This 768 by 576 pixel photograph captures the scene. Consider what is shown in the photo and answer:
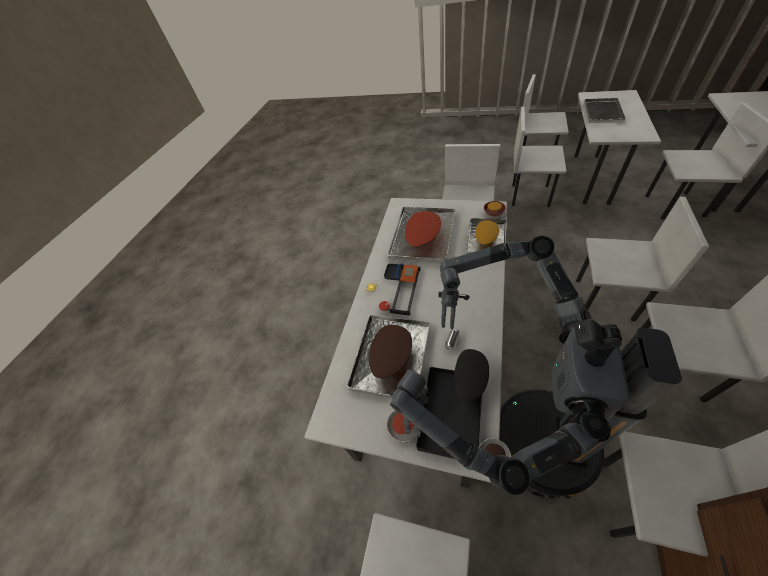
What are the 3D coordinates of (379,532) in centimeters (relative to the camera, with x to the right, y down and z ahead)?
(-2.2, 120.0, 165.4)

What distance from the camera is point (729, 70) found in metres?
4.045

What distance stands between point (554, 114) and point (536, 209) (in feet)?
4.148

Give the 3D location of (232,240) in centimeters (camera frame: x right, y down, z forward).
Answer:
(-181.2, -56.8, 403.1)

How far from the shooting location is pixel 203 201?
4672 mm

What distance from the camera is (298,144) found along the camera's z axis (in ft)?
17.557

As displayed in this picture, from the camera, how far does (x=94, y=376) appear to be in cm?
305.3

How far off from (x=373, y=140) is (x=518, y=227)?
274.4cm

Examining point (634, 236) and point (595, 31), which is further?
point (595, 31)

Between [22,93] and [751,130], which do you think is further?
[22,93]

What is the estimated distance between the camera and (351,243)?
3.705 meters

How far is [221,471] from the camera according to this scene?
2.383m

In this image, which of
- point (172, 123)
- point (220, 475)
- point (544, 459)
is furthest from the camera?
point (172, 123)

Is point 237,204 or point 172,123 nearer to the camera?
point 237,204

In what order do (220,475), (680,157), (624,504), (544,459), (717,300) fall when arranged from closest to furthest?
(544,459) → (624,504) → (220,475) → (717,300) → (680,157)

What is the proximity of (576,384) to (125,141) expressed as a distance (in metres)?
6.905

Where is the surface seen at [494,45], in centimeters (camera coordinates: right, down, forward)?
(144.2, -316.5, 439.9)

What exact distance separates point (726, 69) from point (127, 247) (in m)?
7.636

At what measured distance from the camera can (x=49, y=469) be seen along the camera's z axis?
2.565m

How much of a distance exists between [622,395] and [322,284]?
2.670m

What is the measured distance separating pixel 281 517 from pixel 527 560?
1.478 meters

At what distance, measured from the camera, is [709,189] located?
11.385ft

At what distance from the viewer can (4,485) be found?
2535mm
